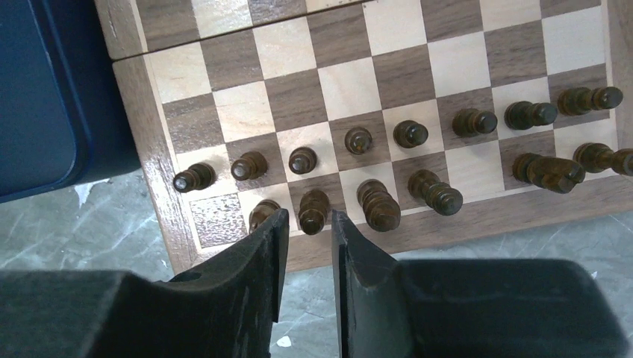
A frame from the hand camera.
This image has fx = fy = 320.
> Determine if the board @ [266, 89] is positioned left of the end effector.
Yes.
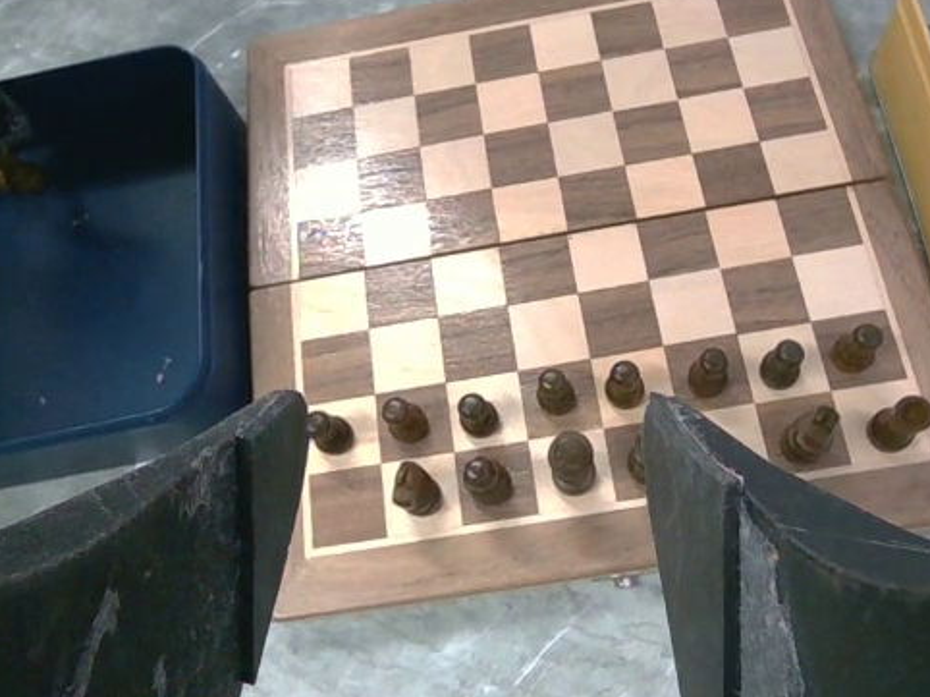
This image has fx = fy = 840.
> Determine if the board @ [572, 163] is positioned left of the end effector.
No.
